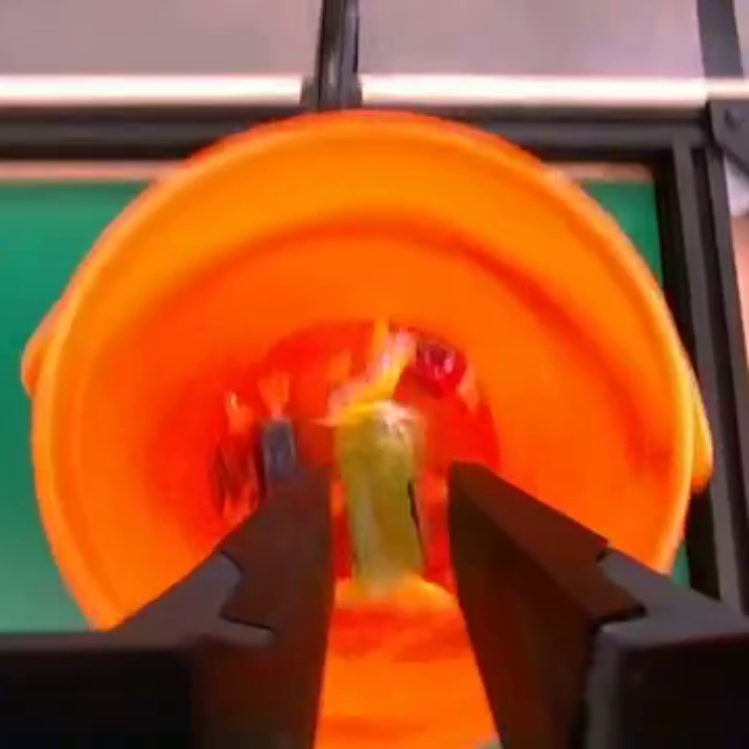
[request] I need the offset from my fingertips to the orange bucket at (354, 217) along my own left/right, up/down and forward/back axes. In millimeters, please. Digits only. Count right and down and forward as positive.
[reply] -6, -31, +91
